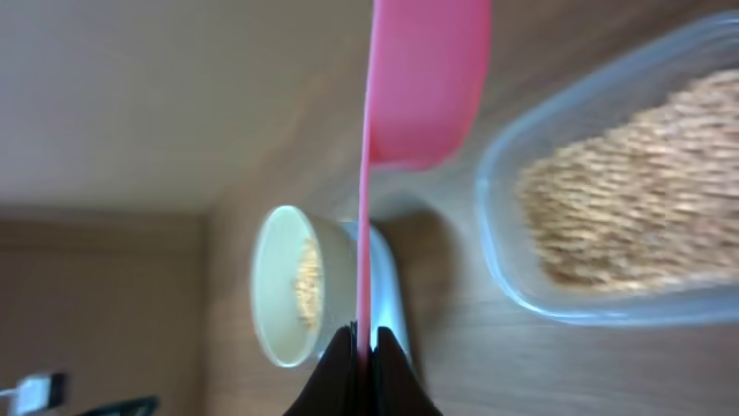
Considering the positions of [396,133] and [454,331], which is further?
[454,331]

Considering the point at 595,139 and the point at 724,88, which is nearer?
the point at 724,88

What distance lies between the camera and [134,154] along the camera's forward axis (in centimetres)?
74.4

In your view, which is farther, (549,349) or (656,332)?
(549,349)

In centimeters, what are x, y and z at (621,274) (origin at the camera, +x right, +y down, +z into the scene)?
(14.0, 3.7, 20.3)

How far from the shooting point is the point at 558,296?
202mm

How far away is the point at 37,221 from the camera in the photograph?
3.012ft

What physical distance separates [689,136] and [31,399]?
0.645m

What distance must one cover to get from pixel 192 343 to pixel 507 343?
985mm

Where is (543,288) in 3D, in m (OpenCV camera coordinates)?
(0.100, 0.045, 0.209)

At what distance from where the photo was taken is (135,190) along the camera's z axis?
2.937 ft

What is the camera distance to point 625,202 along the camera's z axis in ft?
0.698

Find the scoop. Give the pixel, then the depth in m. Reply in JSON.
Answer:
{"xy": [420, 82], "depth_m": 0.099}

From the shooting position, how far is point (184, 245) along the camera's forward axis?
1.093 m

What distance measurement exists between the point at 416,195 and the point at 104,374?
950mm

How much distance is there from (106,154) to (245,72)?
37.8 centimetres

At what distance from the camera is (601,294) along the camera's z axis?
196mm

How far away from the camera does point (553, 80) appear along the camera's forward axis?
0.917 feet
